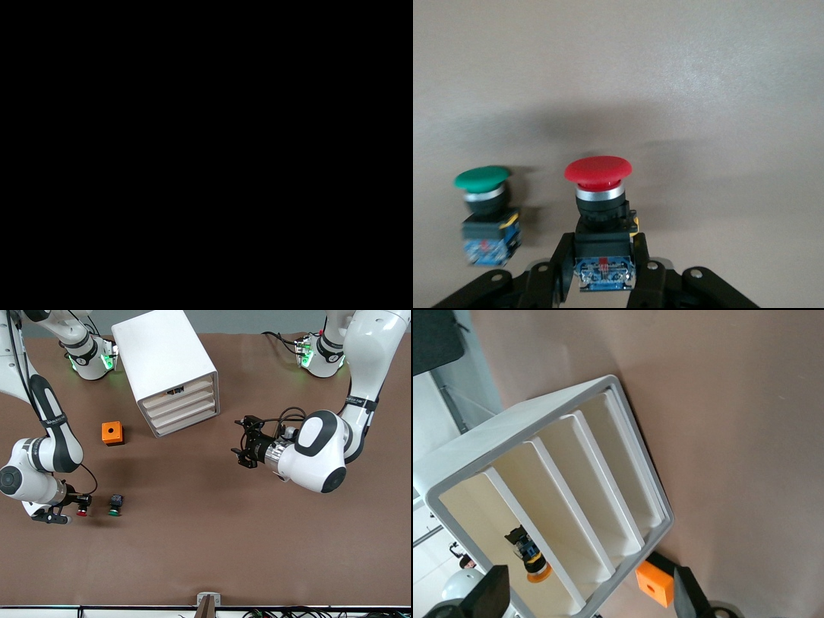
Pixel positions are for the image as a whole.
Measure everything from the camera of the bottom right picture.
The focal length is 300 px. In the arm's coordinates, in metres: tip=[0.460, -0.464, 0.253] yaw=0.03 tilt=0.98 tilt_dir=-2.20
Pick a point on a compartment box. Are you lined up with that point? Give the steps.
Compartment box: at (586, 610)
Going straight down, the gripper lands at: (771, 395)
Offset right in the picture ≈ -0.078 m
Offset up in the picture ≈ -0.292 m
Picture right, in the arm's axes = (cos(yaw), sin(yaw)) = (cos(0.03), sin(0.03)) = (1.000, 0.030)
Picture up, in the arm's axes = (-sin(yaw), cos(yaw)) = (-0.030, 1.000)
Move = offset right × picture right + offset up × picture up = -0.078 × (1.000, 0.030) + (-0.292) × (-0.030, 1.000) = (-0.069, -0.294) m
Target = tip + move = (0.460, -0.464) + (-0.069, -0.294) = (0.391, -0.758) m
Length of the move = √((-0.069)² + (-0.294)²) = 0.302 m
Lined up (within 0.02 m)? 0.302 ≥ 0.02, so no
